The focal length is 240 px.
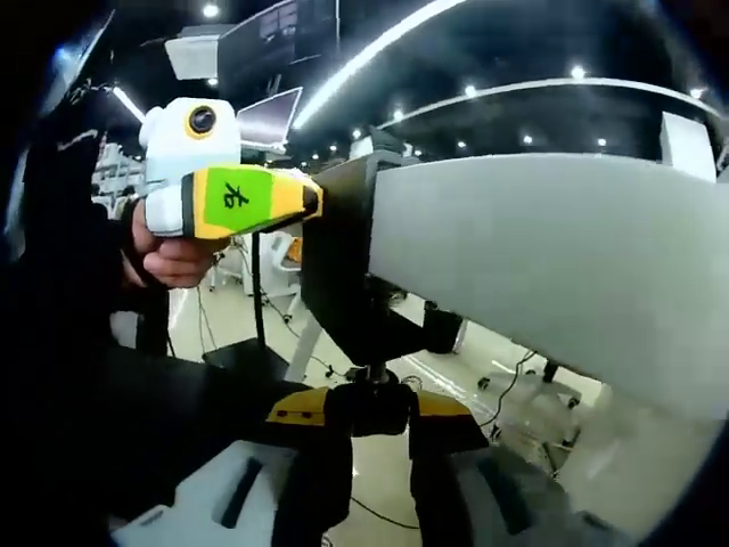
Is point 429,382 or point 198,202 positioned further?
point 429,382

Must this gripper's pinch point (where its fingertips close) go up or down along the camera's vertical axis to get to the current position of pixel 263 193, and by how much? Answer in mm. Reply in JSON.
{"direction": "up", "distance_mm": 80}

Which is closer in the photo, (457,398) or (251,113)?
(251,113)

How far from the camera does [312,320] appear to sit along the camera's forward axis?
704mm

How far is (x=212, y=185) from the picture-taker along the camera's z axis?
2.59 inches

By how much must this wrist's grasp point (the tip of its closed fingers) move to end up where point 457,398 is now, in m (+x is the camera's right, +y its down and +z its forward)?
(0.375, 0.531, 0.848)

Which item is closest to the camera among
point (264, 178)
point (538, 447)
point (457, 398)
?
point (264, 178)

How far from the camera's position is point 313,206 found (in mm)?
75

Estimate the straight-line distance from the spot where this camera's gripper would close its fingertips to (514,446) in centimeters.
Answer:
97.7

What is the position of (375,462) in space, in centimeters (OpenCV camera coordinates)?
(0.1, 62.9, 62.1)

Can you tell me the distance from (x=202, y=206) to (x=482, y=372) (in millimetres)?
1429

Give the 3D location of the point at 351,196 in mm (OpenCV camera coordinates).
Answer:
(-7, -22, 65)

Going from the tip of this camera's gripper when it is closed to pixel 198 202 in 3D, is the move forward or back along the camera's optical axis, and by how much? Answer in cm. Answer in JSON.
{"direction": "back", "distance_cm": 5.9}

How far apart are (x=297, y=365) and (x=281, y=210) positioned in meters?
0.799

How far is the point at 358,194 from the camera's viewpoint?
0.063 metres

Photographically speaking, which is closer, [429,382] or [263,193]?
[263,193]

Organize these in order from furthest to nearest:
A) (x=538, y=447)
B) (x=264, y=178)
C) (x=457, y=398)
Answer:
(x=457, y=398) > (x=538, y=447) > (x=264, y=178)

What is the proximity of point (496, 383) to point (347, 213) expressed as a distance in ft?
4.419

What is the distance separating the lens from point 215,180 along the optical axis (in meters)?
0.065

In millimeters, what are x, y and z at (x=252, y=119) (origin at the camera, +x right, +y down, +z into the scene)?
(-448, -564, 661)

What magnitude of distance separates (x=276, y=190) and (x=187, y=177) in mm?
47

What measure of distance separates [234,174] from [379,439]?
923 mm

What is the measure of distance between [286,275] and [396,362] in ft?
3.795

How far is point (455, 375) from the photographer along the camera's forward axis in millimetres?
1161

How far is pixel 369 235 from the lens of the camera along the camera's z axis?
6.1cm

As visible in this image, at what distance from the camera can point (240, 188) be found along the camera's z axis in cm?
6.5

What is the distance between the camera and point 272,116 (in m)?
0.623
